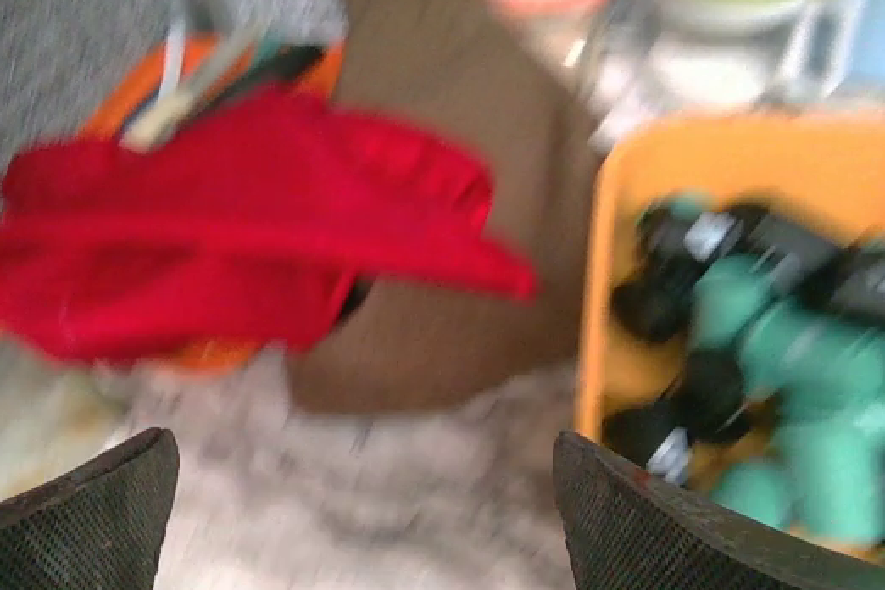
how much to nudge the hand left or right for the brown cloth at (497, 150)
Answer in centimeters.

7.5 cm to the right to line up with the brown cloth at (497, 150).

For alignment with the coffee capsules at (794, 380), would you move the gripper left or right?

Right, no doubt.

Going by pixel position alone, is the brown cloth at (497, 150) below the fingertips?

No.

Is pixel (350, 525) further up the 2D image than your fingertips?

No.

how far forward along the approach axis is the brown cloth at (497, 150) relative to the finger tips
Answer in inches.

Approximately 9.2 in.

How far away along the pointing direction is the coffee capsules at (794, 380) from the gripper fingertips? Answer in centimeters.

Around 7.2 cm forward.

